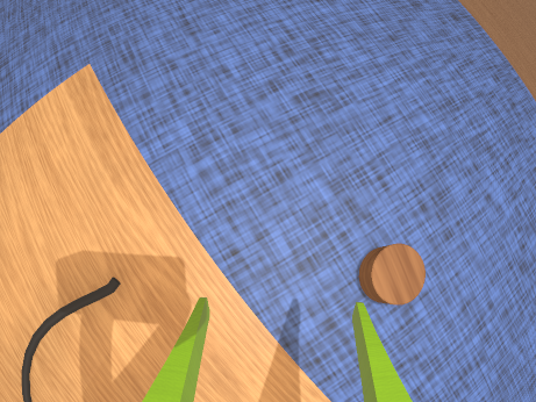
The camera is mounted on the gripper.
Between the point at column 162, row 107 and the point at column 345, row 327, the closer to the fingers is the point at column 345, row 327.
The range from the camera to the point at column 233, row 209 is 0.207 m.
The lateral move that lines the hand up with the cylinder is 0.068 m right.
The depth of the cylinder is 0.193 m.
